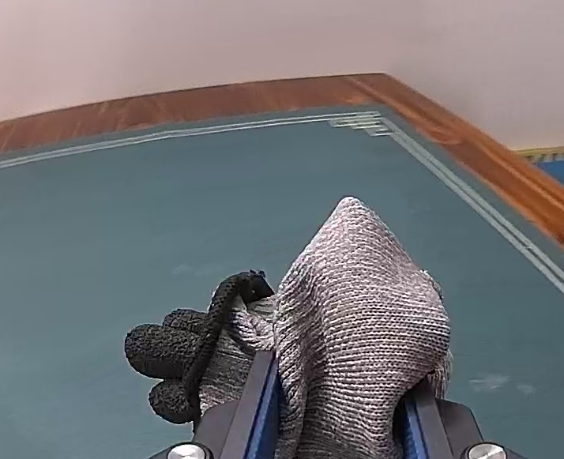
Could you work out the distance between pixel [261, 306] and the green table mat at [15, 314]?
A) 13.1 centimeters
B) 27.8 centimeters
B

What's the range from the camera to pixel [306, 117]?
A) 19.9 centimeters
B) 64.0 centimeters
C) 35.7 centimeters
B

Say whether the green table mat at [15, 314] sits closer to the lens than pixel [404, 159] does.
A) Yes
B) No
A

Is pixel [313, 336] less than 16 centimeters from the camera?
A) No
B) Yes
B

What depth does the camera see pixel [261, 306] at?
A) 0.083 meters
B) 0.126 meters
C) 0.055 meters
B

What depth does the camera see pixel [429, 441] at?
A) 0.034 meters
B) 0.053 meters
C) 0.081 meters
C

